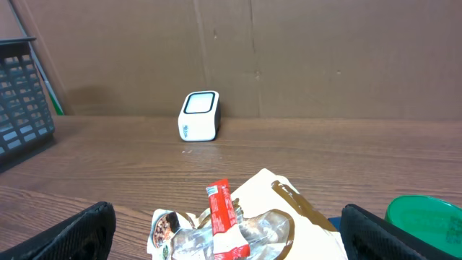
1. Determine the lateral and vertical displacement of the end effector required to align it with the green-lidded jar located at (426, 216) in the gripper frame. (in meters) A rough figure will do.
Right 0.17 m, down 0.08 m.
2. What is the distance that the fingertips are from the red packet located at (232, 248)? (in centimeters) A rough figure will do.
13 cm.
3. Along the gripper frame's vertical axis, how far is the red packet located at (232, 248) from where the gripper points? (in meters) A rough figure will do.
Down 0.11 m.
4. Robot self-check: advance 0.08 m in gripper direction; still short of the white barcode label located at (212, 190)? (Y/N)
Y.
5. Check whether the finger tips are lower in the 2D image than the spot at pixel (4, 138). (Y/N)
Y.
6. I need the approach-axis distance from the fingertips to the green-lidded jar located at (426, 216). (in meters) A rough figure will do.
0.08 m.
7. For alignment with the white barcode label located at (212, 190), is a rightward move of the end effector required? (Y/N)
N.
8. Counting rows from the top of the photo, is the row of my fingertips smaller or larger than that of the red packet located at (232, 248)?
Smaller.
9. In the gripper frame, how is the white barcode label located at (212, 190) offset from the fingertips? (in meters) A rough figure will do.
Left 0.02 m, down 0.14 m, forward 0.19 m.
